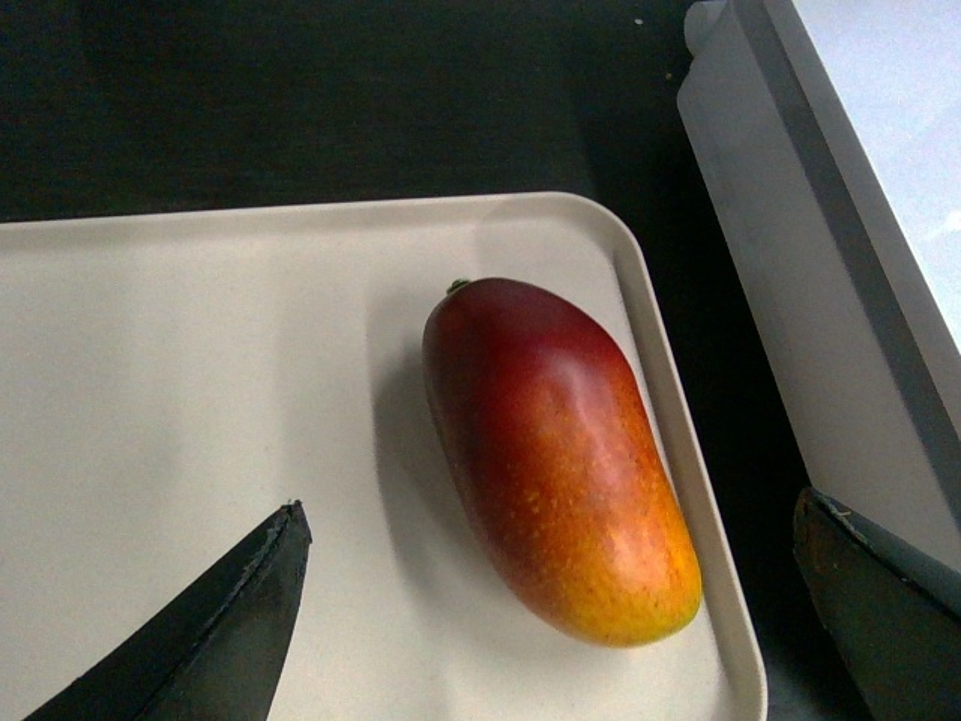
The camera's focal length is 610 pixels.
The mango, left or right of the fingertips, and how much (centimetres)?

Right by 0.7 centimeters.

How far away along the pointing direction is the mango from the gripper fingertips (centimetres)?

4.4 centimeters.

